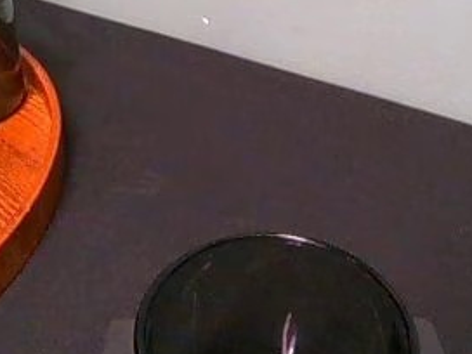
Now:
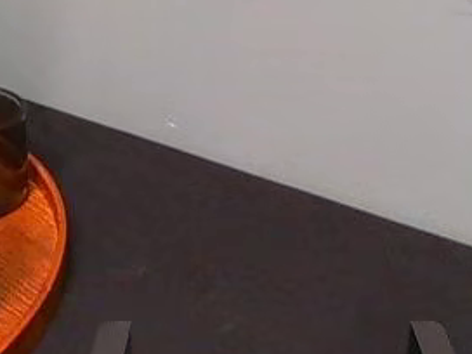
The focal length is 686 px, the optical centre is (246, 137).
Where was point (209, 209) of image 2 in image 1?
[244, 115]
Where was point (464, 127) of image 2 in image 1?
out of view
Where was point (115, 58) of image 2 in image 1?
out of view
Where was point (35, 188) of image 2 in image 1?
[34, 93]
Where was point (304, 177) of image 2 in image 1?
[364, 78]
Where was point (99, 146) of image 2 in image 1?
[118, 47]
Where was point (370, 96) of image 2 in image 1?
out of view
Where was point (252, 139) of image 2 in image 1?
[299, 33]
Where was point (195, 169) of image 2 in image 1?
[230, 70]
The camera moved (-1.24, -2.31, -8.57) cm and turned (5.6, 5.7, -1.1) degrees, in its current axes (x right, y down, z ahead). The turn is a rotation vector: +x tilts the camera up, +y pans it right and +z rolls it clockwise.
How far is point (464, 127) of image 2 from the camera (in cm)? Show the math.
Match in image 1: out of view, so can't triangulate
Depth ≈ 42.2 cm
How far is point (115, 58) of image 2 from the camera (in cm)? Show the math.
Match in image 1: out of view, so can't triangulate
Depth ≈ 51.6 cm
